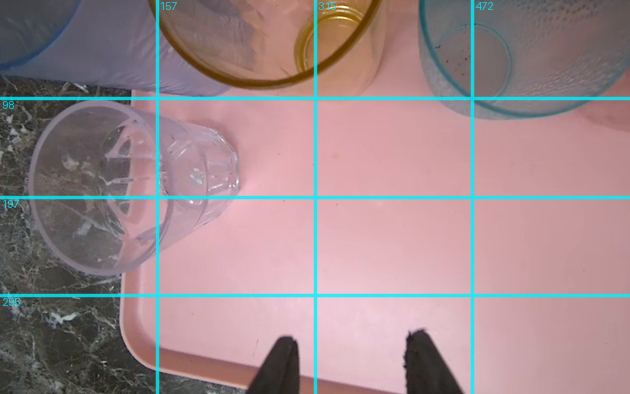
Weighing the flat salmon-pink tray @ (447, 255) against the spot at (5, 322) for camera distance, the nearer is the flat salmon-pink tray @ (447, 255).
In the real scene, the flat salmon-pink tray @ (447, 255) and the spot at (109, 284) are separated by 27 cm, point to point.
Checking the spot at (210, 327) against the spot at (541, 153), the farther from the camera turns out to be the spot at (210, 327).
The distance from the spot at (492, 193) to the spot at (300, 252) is 14 cm.
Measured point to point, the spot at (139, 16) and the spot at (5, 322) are 32 cm apart.
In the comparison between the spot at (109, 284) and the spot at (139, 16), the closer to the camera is the spot at (139, 16).
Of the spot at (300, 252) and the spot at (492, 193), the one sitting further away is the spot at (300, 252).
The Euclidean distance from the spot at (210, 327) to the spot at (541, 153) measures 27 cm.
